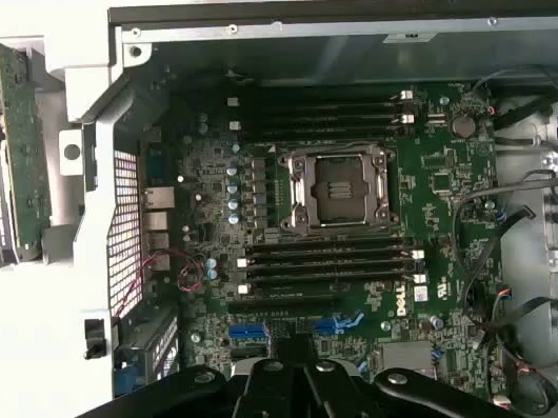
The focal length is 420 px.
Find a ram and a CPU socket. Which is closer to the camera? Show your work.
Ram: pixel (21, 148), depth ≈ 31.0 cm
CPU socket: pixel (342, 190), depth ≈ 35.9 cm
Depths: 31.0 < 35.9
Answer: ram
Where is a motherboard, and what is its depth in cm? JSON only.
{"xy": [430, 194], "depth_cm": 36.4}
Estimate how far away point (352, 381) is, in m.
0.099
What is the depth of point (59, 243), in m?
0.349
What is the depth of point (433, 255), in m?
0.362
